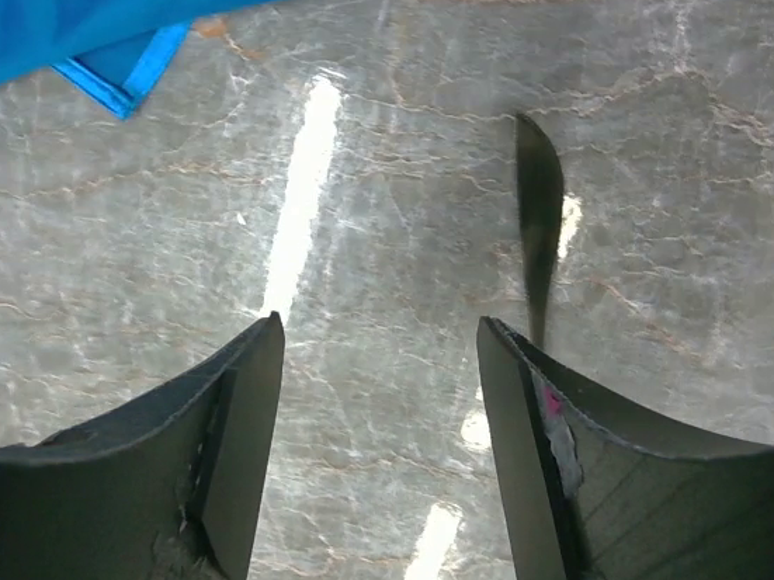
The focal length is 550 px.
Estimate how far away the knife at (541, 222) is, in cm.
19.0
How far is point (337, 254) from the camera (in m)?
0.203
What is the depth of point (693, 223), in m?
0.178
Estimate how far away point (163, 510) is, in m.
0.070
